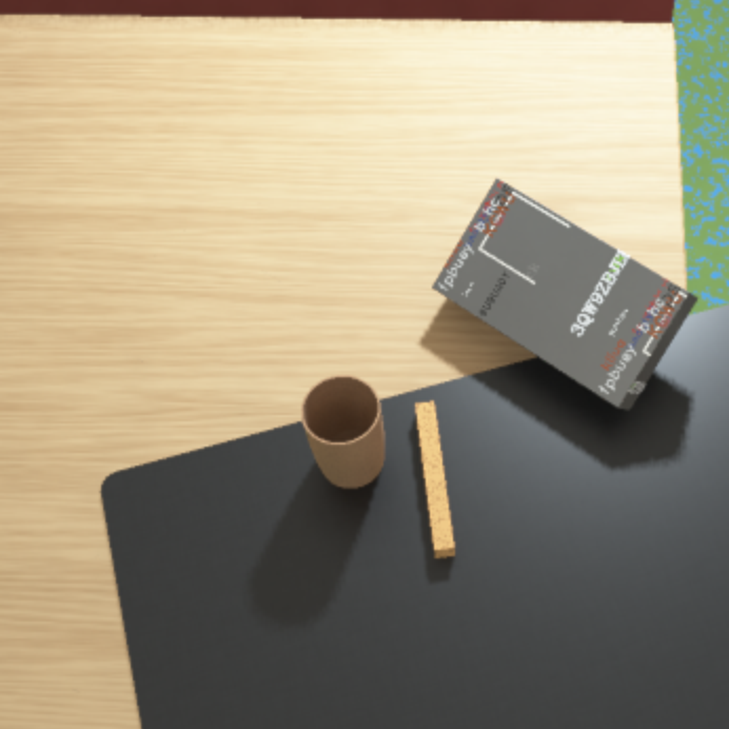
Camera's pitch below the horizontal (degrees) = 59
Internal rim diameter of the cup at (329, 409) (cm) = 5
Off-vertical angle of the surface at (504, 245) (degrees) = 58
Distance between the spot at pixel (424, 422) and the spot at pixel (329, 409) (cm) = 6
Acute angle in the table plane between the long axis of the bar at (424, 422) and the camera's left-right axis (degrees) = 85
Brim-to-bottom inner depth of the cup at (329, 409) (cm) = 7
